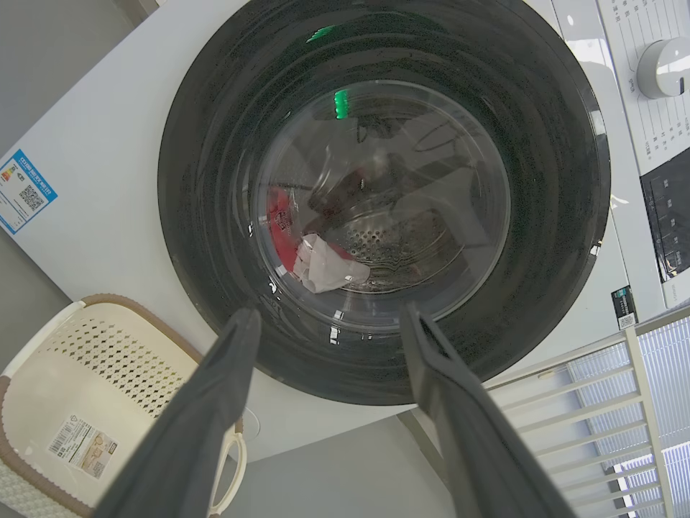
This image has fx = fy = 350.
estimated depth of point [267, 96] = 33 centimeters
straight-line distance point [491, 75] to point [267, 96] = 20 centimeters
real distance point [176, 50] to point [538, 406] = 162 centimeters
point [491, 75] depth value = 31 centimeters
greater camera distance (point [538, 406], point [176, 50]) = point [538, 406]
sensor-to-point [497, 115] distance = 33 centimeters
